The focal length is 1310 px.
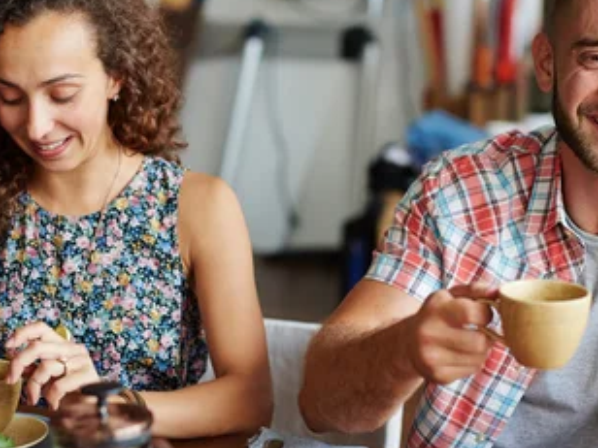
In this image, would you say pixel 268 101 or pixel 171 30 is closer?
pixel 171 30

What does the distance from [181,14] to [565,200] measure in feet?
11.8

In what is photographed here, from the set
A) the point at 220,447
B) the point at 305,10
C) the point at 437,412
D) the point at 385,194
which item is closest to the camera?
the point at 220,447

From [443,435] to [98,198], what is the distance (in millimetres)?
622

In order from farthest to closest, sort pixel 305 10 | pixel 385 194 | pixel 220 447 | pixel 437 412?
1. pixel 305 10
2. pixel 385 194
3. pixel 437 412
4. pixel 220 447

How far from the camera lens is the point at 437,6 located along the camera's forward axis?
5077mm

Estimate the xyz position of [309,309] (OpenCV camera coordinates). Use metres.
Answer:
(0.04, 0.31, 4.79)

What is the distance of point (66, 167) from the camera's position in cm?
187

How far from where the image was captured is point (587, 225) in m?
1.86

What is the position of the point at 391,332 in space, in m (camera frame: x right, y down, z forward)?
(0.11, 0.13, 1.58)

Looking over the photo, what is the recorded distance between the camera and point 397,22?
5.41 m

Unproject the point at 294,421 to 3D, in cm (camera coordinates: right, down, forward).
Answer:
(-1, 30, 200)

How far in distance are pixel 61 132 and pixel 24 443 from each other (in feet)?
1.56

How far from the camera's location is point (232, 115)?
5.36 m

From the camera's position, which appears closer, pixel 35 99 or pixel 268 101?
pixel 35 99

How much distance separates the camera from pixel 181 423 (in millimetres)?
1621

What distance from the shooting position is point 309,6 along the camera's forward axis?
5.41 metres

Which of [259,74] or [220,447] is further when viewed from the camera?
[259,74]

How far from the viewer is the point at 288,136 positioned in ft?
18.1

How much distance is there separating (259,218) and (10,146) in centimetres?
367

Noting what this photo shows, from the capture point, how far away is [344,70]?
5393 mm

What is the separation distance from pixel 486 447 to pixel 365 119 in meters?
3.59

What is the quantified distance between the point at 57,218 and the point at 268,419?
1.48 ft
